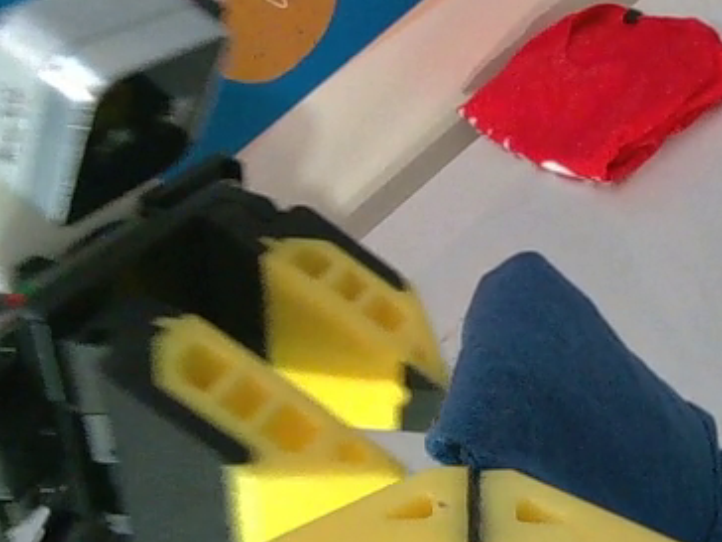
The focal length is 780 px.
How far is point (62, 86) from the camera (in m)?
0.143
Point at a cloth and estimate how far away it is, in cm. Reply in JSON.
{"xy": [605, 82], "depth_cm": 68.8}
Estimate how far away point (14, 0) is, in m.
0.615
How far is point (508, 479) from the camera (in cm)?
8.6
